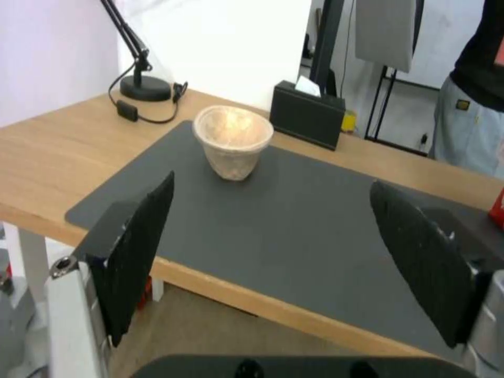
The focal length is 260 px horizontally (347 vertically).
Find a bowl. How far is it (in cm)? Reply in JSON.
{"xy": [233, 134], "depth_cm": 55.2}
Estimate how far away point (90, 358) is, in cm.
6.0
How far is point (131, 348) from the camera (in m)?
1.05
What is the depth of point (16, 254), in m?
0.39
